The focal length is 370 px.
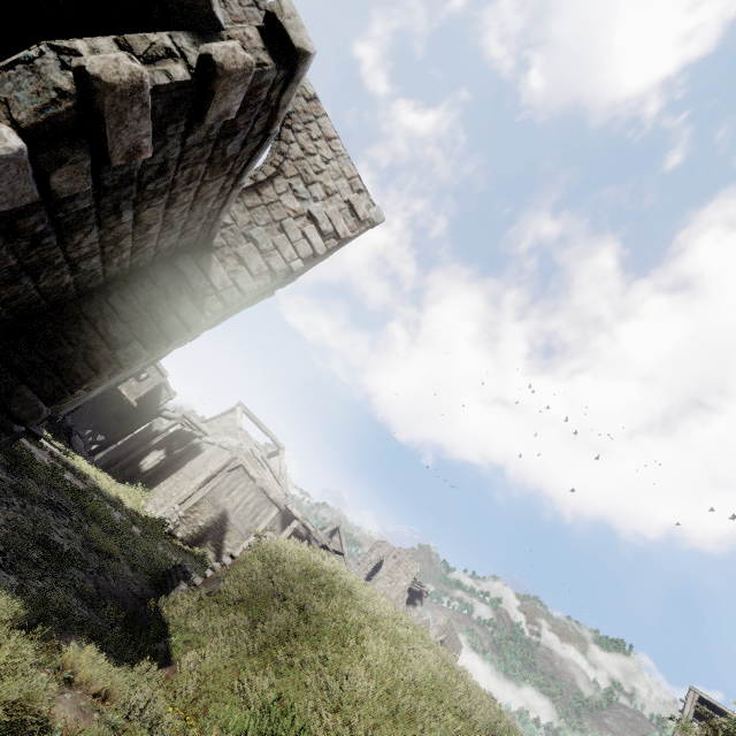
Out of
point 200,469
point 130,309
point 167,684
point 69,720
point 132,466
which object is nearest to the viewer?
point 69,720

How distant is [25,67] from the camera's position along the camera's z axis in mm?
2330

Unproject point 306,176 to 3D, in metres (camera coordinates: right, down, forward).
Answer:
(-1.47, -4.58, 8.80)

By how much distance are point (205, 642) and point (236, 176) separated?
7.06 meters

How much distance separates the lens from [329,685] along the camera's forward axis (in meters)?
4.79

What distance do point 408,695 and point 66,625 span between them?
4.51 meters

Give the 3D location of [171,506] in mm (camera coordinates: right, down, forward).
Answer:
(-9890, 6990, 18562)

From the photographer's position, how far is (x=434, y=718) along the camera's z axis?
16.3 ft

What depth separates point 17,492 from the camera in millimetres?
8617

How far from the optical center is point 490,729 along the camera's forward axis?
19.0ft

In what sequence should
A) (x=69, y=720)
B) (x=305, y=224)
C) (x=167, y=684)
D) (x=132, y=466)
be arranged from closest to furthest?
1. (x=69, y=720)
2. (x=167, y=684)
3. (x=305, y=224)
4. (x=132, y=466)

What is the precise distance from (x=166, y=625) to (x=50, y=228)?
687cm

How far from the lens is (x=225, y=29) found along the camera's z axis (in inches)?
120

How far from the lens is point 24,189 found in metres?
2.70

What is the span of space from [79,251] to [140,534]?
12.6 meters

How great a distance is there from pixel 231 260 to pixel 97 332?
279 centimetres

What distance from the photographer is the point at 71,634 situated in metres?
4.61

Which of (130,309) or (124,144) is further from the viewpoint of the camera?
(130,309)

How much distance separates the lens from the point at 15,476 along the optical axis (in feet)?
30.6

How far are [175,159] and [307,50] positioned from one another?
1652 millimetres

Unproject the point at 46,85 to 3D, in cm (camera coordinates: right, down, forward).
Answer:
(-207, -182, 237)

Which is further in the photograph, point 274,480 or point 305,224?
point 274,480

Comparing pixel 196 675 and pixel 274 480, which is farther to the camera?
pixel 274 480
